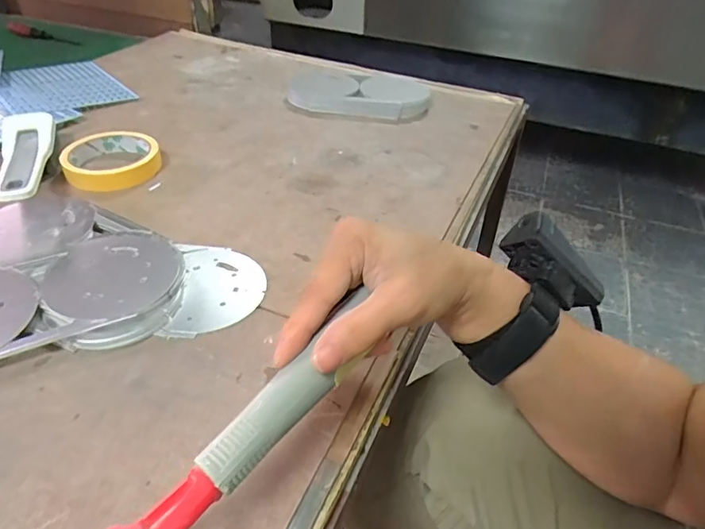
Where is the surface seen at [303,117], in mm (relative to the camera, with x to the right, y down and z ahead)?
(-64, -191, 654)

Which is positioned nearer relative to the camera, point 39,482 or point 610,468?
point 39,482

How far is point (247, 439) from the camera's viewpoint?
232mm

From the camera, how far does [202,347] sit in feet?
1.159

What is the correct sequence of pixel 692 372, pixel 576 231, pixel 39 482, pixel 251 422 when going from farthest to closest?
pixel 576 231 → pixel 692 372 → pixel 39 482 → pixel 251 422

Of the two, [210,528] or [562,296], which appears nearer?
[210,528]

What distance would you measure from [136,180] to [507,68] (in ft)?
4.036

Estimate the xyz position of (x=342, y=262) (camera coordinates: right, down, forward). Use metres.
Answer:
(-0.005, -0.001, 0.270)

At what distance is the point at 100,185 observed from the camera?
50.7 centimetres

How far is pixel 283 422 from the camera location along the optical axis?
240 mm

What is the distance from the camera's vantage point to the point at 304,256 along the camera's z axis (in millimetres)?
438

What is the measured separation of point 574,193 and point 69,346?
72.25 inches

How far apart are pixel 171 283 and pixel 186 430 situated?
5.06 inches

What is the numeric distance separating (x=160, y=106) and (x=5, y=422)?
19.14 inches

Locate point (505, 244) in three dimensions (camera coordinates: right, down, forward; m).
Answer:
(0.103, -0.014, 0.337)

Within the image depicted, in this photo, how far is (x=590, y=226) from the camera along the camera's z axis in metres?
1.720

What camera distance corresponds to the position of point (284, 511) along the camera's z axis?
10.40 inches

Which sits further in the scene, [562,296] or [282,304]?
[282,304]

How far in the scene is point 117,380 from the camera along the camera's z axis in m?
0.327

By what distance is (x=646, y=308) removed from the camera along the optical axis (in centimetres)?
142.5

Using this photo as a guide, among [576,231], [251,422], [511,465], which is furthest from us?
[576,231]

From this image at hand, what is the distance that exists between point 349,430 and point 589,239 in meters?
1.591

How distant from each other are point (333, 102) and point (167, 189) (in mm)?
271
